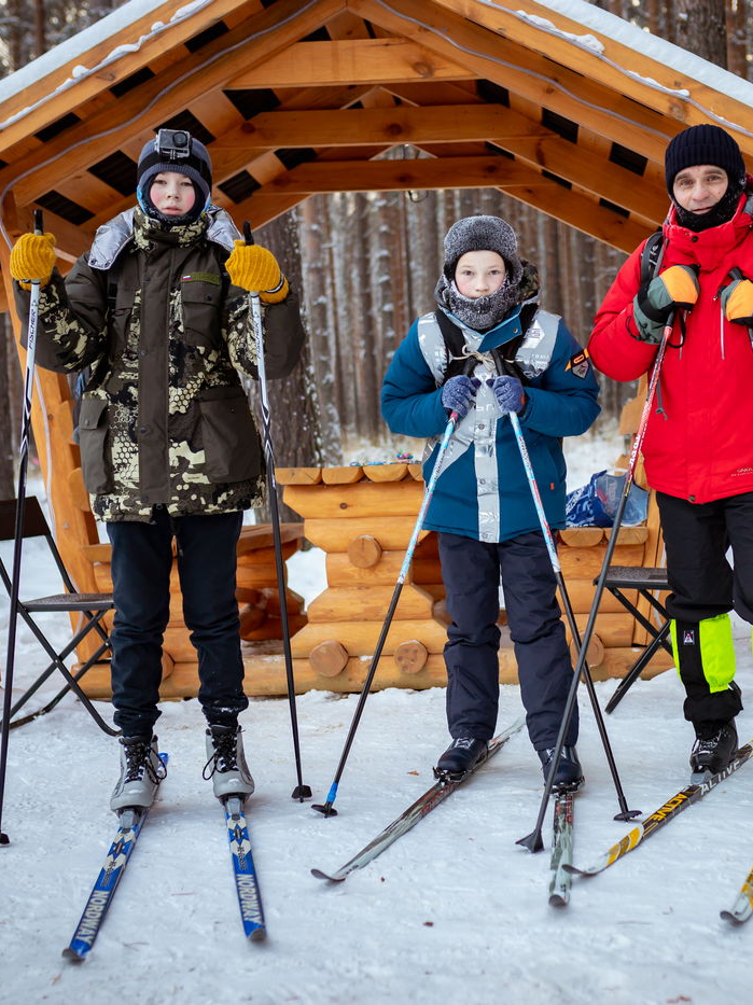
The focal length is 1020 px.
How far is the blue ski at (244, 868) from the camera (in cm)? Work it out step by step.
Endpoints: (231, 795), (257, 942)
Real span ≈ 38.2 cm
Span in pixels = √((257 - 231)² + (942 - 795)²) = 149 px
Distance = focal length · real span / span in pixels = 1020 · 38.2 / 149 = 261.5 cm
